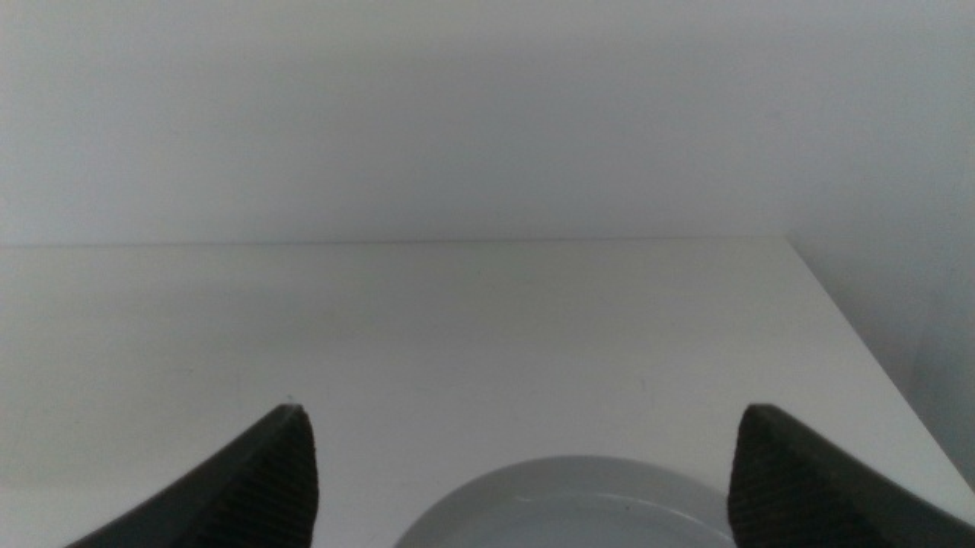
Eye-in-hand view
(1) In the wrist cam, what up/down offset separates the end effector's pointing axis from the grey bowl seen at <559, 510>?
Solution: Approximately 15 cm down.
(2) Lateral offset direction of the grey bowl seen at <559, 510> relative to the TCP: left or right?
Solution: Pretty sure it's right.
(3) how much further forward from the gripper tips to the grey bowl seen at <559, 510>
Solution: The grey bowl seen at <559, 510> is 18 cm ahead.
